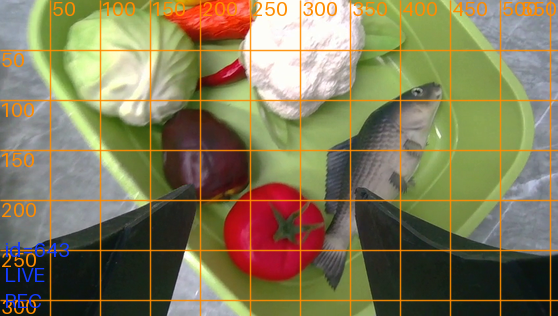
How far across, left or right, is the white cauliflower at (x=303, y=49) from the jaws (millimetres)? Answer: Right by 19 mm
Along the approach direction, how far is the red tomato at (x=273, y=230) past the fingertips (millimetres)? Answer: Roughly 15 mm
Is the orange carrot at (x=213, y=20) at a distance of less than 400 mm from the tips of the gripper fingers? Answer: Yes
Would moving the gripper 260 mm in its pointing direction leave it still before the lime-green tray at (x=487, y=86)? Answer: No
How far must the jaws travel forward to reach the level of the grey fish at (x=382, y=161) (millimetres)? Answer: Roughly 77 mm
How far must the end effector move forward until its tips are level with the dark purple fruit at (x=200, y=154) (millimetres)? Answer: Roughly 61 mm
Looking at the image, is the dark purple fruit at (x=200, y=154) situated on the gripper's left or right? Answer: Left
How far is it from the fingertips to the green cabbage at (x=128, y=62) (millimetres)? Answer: Roughly 145 mm
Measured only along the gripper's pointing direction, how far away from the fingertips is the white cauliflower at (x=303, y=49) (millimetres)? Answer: Roughly 105 mm
